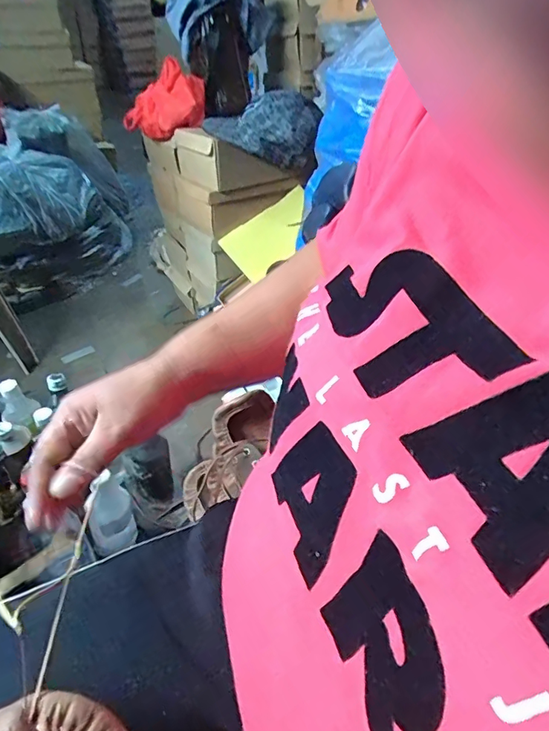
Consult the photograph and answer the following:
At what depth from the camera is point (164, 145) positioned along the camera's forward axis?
3.501 feet

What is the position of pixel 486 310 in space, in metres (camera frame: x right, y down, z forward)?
(0.075, -0.019, 0.167)

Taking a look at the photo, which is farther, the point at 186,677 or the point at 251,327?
the point at 251,327

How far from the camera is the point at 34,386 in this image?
3.607 feet

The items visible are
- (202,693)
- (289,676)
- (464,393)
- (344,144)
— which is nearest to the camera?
(464,393)

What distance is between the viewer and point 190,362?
355 millimetres

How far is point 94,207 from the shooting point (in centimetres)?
152.1

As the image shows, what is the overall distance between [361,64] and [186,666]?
788mm

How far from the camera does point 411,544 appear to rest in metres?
0.141

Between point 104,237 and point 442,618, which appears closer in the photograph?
point 442,618

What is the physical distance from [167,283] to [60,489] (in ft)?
4.160

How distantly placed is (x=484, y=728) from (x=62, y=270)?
1556 mm

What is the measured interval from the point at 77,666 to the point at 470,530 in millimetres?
242

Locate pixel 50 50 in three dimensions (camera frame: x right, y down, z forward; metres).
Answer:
(-0.945, -1.330, 1.983)

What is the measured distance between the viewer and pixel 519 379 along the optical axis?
0.145 meters

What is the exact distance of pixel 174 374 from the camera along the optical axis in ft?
1.149

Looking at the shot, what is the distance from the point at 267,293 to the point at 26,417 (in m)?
0.674

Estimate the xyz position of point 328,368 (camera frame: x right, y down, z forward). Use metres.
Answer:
(0.023, 0.001, 0.198)

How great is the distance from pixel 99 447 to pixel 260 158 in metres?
0.838

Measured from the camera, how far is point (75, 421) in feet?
1.094

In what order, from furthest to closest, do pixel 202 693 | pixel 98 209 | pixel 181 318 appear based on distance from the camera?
pixel 98 209, pixel 181 318, pixel 202 693

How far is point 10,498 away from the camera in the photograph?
2.271ft

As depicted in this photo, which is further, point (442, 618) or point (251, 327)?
point (251, 327)
